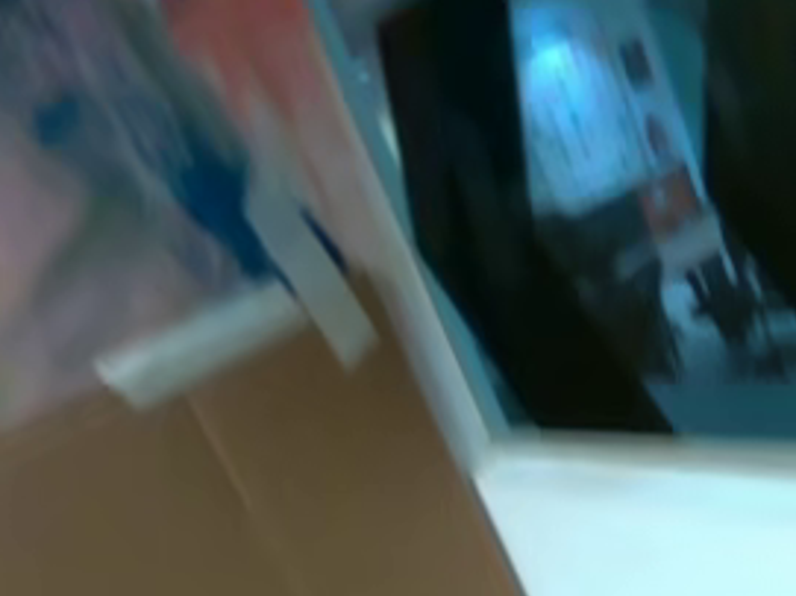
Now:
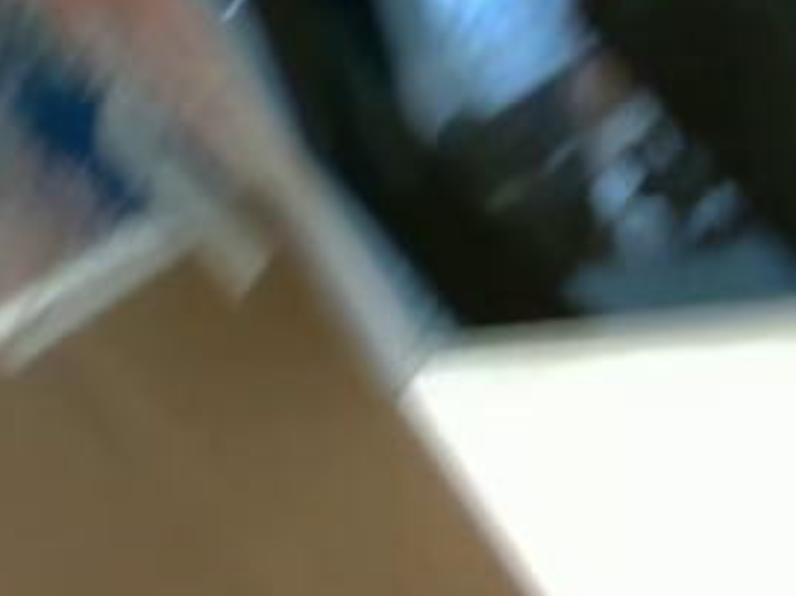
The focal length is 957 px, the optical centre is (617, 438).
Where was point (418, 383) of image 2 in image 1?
[483, 474]
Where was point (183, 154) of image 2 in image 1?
[313, 233]
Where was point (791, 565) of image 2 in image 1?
out of view
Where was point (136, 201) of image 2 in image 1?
[268, 270]
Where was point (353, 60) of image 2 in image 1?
[479, 168]
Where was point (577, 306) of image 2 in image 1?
[653, 417]
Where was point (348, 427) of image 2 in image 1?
[419, 501]
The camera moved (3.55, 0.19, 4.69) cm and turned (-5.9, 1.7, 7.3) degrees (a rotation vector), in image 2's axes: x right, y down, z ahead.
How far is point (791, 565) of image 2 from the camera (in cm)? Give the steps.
In image 1: out of view, so can't triangulate
Depth ~ 77.6 cm
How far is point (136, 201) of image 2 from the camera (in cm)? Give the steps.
In image 1: (268, 270)
Lens distortion: small
With the camera's turn undone = (268, 270) rotated by (5.9, -1.7, -7.3) degrees = (202, 213)
Disparity in x = 202 - 136 = 66 px
Pixels from centre = 202 - 617 = -415 px
Depth = (focal length * move right - pixels from centre * move ahead) / disparity = (957 * 3.55 - (-415) * 4.69) / 66 = (3397.35 - (-1946.35)) / 66 = 5343.7 / 66 = 81.0 cm
